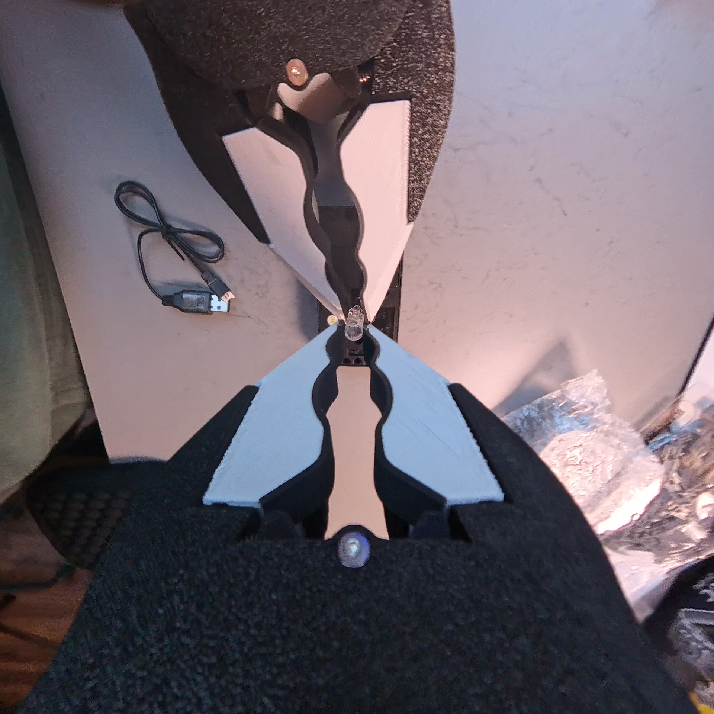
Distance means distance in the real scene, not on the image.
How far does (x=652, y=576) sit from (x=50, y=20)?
0.631 metres

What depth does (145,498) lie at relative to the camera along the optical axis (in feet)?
0.207

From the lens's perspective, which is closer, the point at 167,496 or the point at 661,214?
the point at 167,496

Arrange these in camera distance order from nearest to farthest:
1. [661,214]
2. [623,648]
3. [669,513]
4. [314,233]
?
[623,648] → [314,233] → [661,214] → [669,513]

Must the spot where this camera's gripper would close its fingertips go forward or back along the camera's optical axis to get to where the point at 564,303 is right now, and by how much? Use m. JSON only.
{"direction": "forward", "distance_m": 0.068}

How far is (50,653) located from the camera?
1645 mm

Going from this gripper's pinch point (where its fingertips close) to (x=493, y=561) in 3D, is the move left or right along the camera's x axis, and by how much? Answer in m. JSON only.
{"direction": "right", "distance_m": 0.023}

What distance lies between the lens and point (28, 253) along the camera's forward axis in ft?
0.623

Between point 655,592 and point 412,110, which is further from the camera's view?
point 655,592

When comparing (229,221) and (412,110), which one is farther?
(229,221)

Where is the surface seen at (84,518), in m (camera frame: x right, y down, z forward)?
(-0.258, 0.153, 0.283)

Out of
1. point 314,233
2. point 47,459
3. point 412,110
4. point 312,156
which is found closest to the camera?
point 412,110

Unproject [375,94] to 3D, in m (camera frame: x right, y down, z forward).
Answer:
(0.006, -0.083, 0.095)

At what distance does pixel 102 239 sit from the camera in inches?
8.36

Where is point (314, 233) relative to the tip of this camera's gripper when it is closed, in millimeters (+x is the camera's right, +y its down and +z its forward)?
(-19, -41, -18)

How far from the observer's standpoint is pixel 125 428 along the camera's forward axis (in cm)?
26.8

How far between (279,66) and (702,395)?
346 millimetres

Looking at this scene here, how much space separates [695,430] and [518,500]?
0.987 ft

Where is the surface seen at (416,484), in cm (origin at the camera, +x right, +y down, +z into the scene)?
(1.3, 2.8, 6.7)

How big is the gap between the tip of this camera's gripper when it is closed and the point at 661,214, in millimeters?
222

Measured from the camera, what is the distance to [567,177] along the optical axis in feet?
0.634

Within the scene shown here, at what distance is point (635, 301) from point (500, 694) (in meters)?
0.272

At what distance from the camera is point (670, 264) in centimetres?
20.9

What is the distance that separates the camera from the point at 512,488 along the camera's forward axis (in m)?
0.066

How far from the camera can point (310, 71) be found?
8.8 cm

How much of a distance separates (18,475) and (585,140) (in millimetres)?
451

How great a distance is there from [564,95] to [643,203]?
8.7cm
